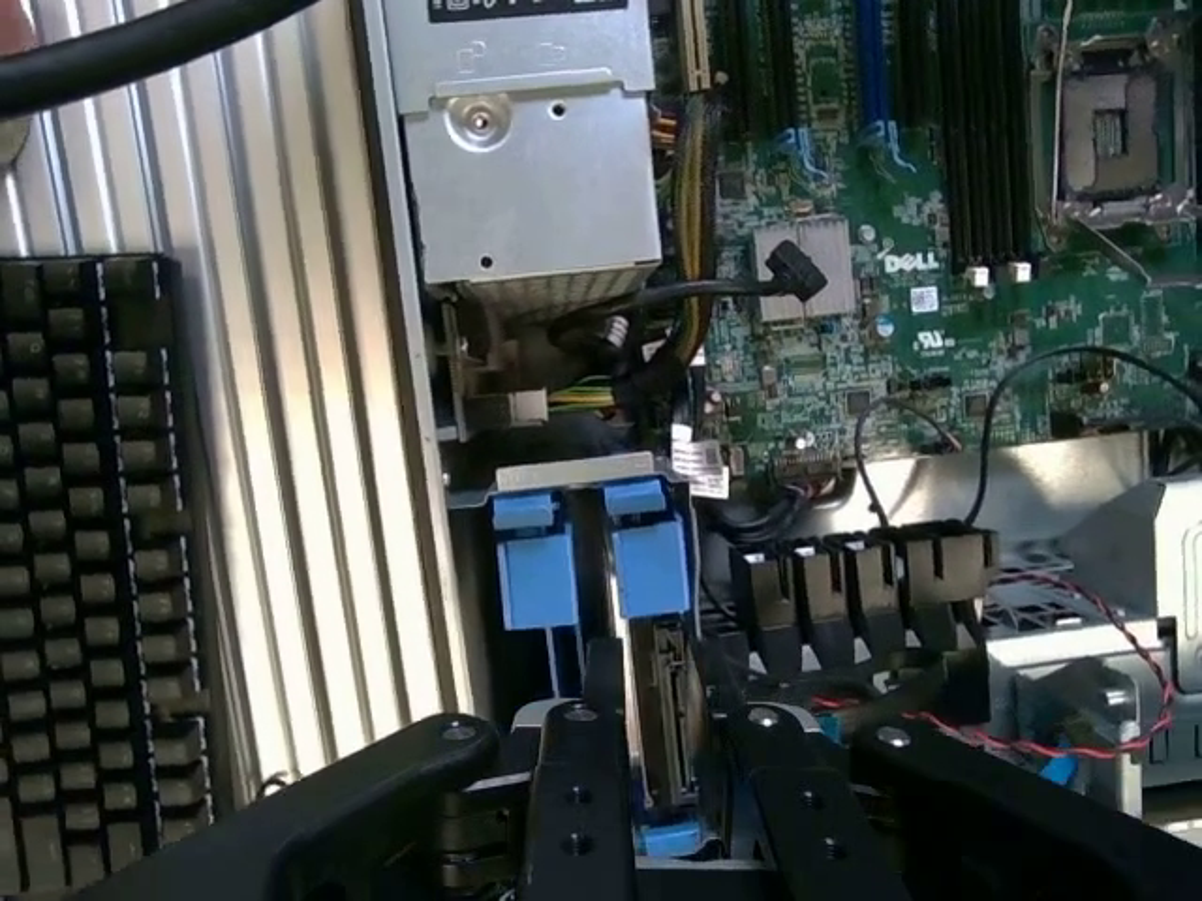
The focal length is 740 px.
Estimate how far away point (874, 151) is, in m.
0.343
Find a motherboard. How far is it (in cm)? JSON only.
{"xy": [979, 164], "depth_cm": 34.3}
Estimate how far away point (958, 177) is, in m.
0.343
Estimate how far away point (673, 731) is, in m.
0.224
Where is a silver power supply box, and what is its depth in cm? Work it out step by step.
Location: (519, 92)
Opposite edges: (409, 162), (651, 153)
Apparent size = sqrt((651 - 409)**2 + (162 - 153)**2) = 242 px
True size ~ 6.2 cm
Distance from the camera = focal length * true size / apparent size = 740 * 6.2 / 242 = 19.0 cm
